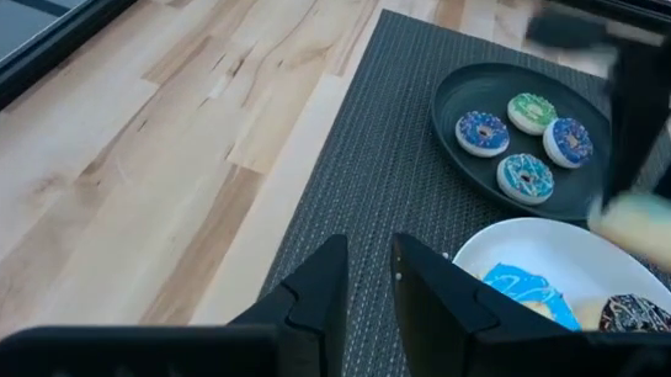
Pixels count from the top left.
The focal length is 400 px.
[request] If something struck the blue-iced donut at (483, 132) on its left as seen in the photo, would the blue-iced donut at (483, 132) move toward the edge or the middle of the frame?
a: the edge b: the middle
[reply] a
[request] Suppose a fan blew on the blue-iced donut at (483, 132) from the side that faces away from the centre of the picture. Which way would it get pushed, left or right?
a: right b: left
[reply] b
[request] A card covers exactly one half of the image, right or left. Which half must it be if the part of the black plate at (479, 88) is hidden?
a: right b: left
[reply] a
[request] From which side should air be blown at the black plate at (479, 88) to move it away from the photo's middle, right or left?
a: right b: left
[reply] b
